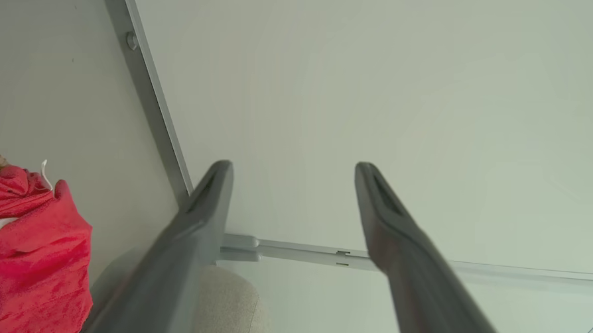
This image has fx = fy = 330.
The surface at <528, 325> is how far from the camera? Tell me briefly.
The surface at <528, 325> lies at roughly 96.8 centimeters from the camera.
distance camera the surface at <97, 91>
Tell me briefly.
From the lens, the surface at <97, 91> is about 60.3 centimeters away.
How far away does the surface at <191, 239> sit from the point where this was shot? Tell me briefly.
From the viewpoint of this photo, the surface at <191, 239> is 7.8 centimeters away.
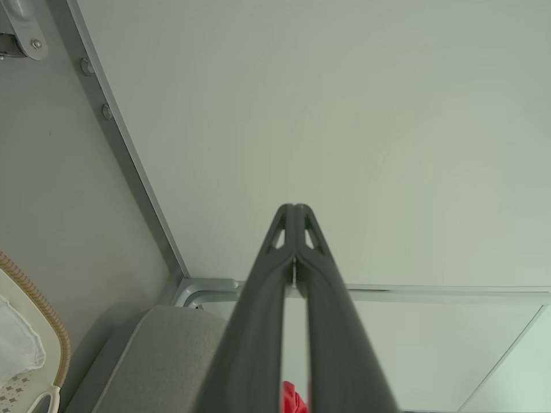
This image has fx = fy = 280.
The surface at <535, 370> is how far from the camera? Tell me briefly.
The surface at <535, 370> lies at roughly 99.6 centimeters from the camera.
distance camera the surface at <501, 214>
Tell me briefly.
From the lens, the surface at <501, 214> is about 62.8 centimeters away.
How far away does the surface at <480, 359> sit from the point where this was shot? Tell me briefly.
From the viewpoint of this photo, the surface at <480, 359> is 102.4 centimeters away.
